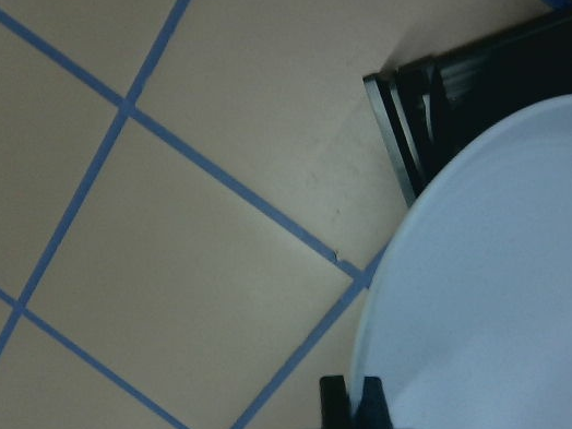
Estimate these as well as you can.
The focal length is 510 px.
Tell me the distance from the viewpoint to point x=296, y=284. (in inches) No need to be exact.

~17 in

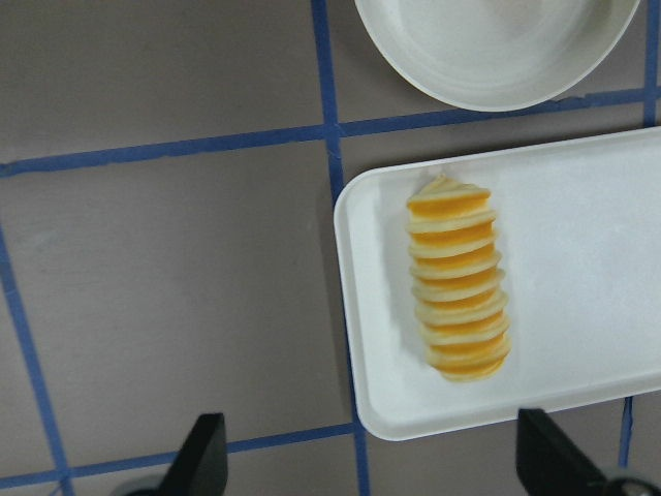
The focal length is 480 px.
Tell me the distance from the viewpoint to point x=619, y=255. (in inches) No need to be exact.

~15 in

